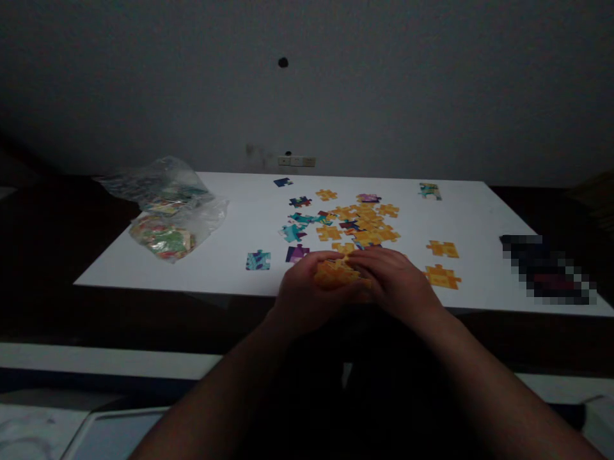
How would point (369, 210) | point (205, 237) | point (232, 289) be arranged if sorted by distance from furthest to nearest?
point (369, 210), point (205, 237), point (232, 289)

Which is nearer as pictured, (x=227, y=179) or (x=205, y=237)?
(x=205, y=237)

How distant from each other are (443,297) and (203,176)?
0.686 metres

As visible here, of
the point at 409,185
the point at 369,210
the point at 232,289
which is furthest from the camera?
the point at 409,185

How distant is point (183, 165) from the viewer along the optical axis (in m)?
0.350

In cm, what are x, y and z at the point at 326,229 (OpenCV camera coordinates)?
(4.2, -0.1, 43.4)

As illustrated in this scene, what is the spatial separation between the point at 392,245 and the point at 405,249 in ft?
0.086

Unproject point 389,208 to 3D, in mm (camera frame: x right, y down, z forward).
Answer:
(200, -69, 490)

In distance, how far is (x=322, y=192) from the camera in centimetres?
52.4

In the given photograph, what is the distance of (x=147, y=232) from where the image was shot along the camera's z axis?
35.8 centimetres

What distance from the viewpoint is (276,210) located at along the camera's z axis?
0.469 metres

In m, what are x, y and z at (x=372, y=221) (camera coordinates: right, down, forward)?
(0.144, -0.025, 0.448)

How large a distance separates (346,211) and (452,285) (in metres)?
0.269

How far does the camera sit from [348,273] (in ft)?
0.901

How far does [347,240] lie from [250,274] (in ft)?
0.690

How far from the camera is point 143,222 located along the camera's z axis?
38.3 cm

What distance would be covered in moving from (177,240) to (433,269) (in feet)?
1.578

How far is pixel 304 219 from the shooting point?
453 millimetres

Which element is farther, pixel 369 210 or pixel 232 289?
pixel 369 210

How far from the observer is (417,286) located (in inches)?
10.86

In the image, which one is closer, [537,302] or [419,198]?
[537,302]

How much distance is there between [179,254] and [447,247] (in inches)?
20.76

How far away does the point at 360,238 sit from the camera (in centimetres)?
41.8
